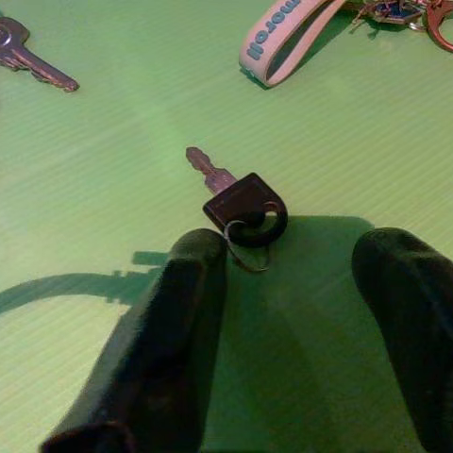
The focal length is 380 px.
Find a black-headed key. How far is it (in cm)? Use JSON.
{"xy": [241, 205], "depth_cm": 11.4}
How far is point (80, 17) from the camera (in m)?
0.156
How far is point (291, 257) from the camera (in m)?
0.110
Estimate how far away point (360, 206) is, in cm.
11.8
